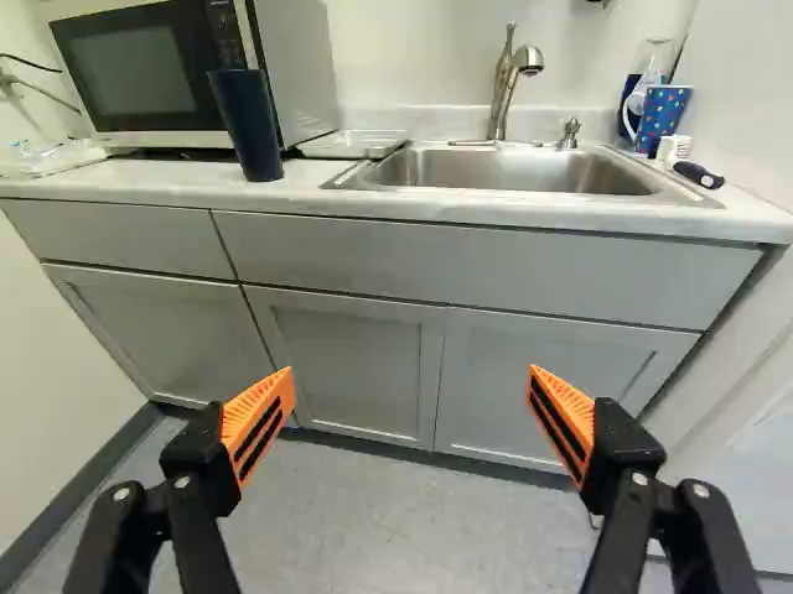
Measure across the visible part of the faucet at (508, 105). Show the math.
Real size: about 23.2 cm
Edges: (499, 140), (525, 45)
Size in the image = sqrt((525 - 499)^2 + (140 - 45)^2) = 98 px
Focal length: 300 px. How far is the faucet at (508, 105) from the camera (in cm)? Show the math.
Distance from the camera = focal length * real size / size in the image = 300 * 23.2 / 98 = 71.0 cm
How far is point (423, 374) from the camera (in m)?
0.707
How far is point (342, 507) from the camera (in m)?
0.847
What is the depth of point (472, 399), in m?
0.733
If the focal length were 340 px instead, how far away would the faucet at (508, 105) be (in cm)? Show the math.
Distance from the camera = focal length * real size / size in the image = 340 * 23.2 / 98 = 80.5 cm
